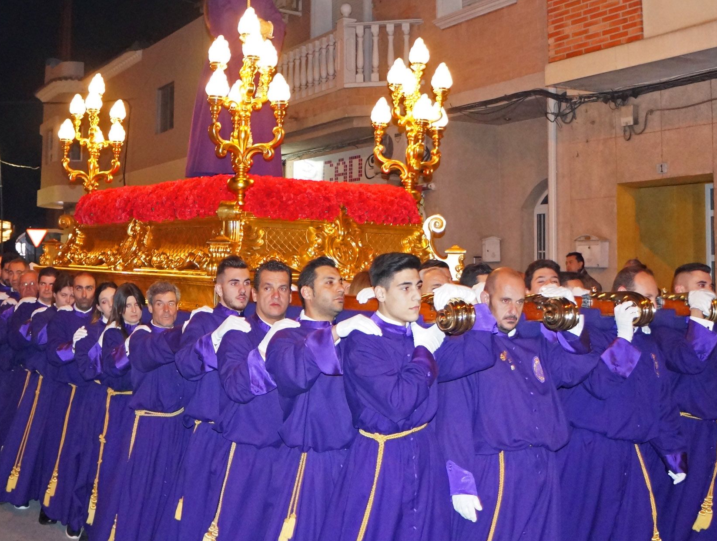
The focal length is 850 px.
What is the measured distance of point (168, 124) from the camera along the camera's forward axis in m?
20.6

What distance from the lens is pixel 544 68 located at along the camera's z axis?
10726mm

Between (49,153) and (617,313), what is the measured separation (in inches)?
1042

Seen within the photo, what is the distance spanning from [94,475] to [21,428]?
134cm

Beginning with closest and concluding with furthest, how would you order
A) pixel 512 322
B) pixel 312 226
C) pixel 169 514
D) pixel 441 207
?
pixel 512 322, pixel 169 514, pixel 312 226, pixel 441 207

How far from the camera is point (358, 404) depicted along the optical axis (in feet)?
11.6

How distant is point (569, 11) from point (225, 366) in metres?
7.73

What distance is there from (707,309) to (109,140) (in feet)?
17.8

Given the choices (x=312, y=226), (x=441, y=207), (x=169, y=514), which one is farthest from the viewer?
(x=441, y=207)

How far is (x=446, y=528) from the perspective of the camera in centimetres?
362

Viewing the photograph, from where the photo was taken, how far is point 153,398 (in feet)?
16.2

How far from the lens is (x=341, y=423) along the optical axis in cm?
373

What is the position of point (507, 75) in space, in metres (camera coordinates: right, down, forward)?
(1.98, -2.58, 11.23)

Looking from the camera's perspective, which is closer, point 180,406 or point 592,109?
point 180,406

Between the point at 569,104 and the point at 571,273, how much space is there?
203 inches

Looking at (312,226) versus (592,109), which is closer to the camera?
(312,226)

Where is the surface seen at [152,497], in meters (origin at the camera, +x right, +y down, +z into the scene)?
(-1.18, 1.30, 4.86)

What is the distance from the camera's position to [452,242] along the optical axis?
12.4 meters

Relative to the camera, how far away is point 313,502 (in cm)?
376

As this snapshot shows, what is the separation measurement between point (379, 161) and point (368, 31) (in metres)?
7.06

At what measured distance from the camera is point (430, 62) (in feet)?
41.0

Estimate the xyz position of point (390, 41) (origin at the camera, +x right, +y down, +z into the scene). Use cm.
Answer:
(48, -341, 1254)

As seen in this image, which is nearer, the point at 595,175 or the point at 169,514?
the point at 169,514
